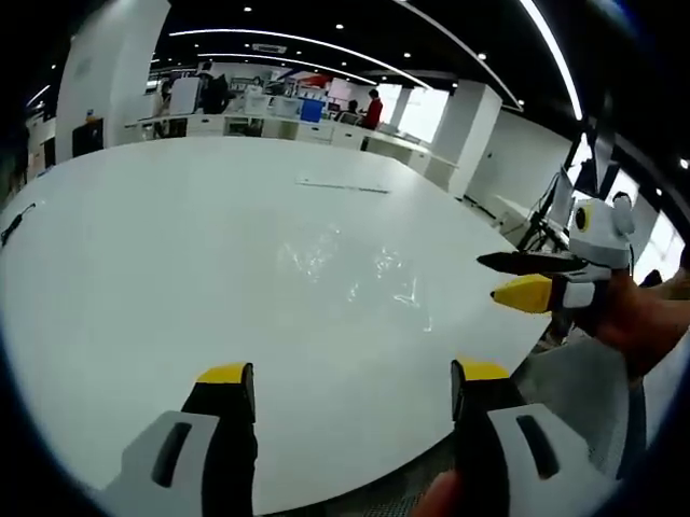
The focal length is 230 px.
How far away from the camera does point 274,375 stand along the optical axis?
183 millimetres

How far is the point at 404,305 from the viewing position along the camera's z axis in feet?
1.02

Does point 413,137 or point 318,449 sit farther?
point 413,137

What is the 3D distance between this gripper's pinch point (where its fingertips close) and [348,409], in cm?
10.2

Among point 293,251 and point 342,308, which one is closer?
point 342,308

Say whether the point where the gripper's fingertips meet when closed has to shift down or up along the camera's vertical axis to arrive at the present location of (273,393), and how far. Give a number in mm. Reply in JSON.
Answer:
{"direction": "down", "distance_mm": 70}

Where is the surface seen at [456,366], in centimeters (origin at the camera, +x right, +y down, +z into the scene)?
(5.2, 5.4, 9.5)

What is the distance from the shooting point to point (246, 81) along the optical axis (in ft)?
13.42

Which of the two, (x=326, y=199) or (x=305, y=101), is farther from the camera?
(x=305, y=101)

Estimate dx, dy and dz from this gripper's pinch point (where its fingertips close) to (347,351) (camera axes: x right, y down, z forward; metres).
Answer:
(0.000, 0.049, 0.104)

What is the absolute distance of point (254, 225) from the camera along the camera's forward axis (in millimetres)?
358

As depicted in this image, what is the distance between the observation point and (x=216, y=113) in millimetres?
1667

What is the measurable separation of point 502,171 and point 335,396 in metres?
5.40

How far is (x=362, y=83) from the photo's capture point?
5548 millimetres

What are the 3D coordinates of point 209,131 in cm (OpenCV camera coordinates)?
(-137.4, -123.1, 165.8)

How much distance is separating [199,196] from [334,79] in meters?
6.99

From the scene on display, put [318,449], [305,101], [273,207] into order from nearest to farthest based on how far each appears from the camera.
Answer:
[318,449]
[273,207]
[305,101]

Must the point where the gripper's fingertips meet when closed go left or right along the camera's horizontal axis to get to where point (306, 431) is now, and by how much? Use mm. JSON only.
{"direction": "left", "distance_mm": 34}

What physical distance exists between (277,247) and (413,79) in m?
6.37

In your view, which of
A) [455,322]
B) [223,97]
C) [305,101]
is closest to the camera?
[455,322]

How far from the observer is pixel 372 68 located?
16.501 feet

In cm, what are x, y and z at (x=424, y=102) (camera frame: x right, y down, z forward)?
(193.1, -406.4, 473.2)

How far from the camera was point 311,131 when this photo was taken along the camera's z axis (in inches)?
86.71

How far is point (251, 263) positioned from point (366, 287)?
0.531 feet

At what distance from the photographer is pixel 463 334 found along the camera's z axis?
11.46 inches

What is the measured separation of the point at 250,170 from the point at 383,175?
52.8 cm

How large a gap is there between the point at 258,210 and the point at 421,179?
0.89 metres
